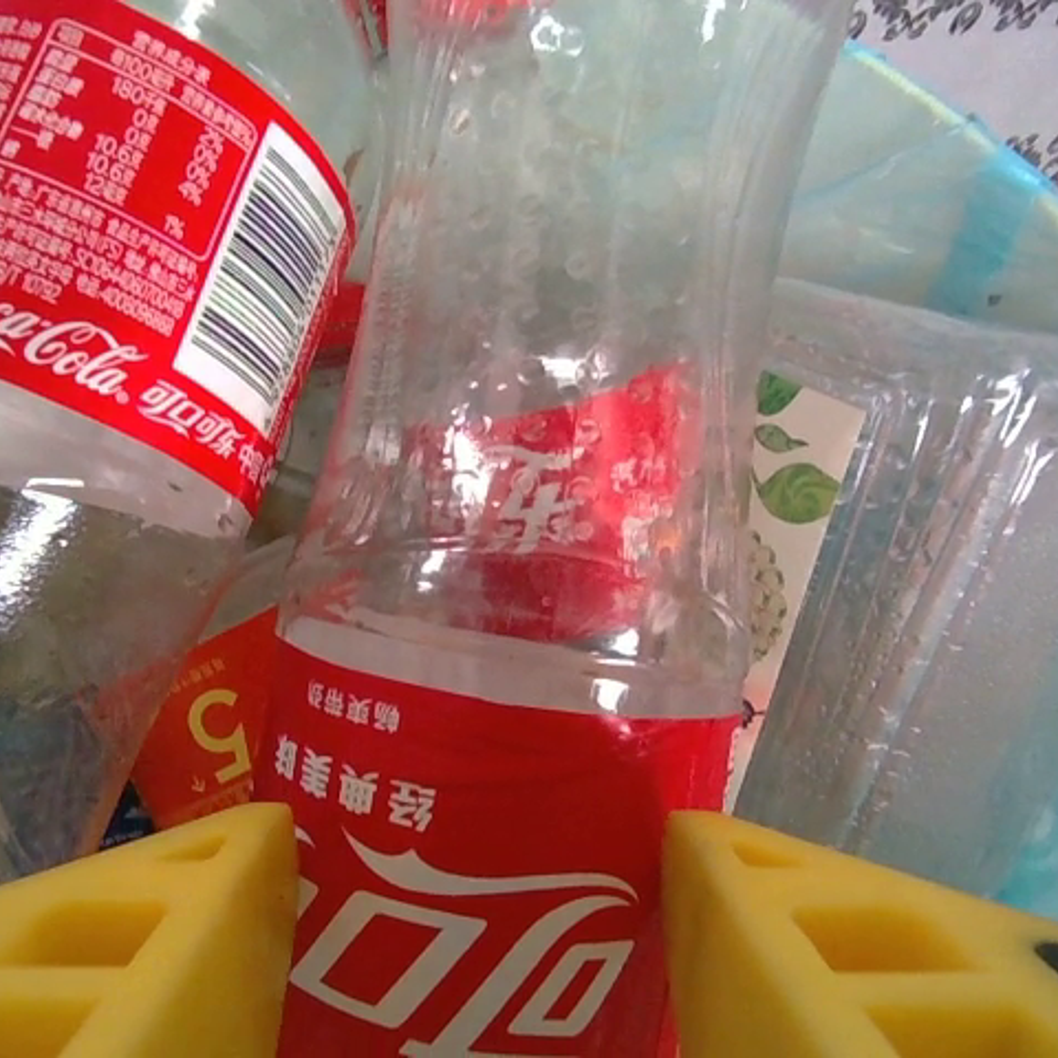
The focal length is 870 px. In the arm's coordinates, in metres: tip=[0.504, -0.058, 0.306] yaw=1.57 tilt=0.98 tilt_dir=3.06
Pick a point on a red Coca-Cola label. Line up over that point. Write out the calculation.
Red Coca-Cola label: pixel (510, 862)
Spot straight below the gripper: (479, 852)
Offset right in the image ≈ 0.001 m
Offset up in the image ≈ -0.003 m
Image right, in the arm's axes = (cos(yaw), sin(yaw)) = (cos(1.57), sin(1.57)) = (0.001, 1.000)
Image up, in the arm's axes = (-sin(yaw), cos(yaw)) = (-1.000, 0.001)
Move = offset right × image right + offset up × image up = 0.001 × (0.001, 1.000) + (-0.003) × (-1.000, 0.001) = (0.003, 0.001) m
New position = tip + move = (0.504, -0.058) + (0.003, 0.001) = (0.507, -0.057) m
Length of the move = √(0.003² + 0.001²) = 0.003 m
Lined up before moving (within 0.02 m)? 0.003 < 0.02, so yes
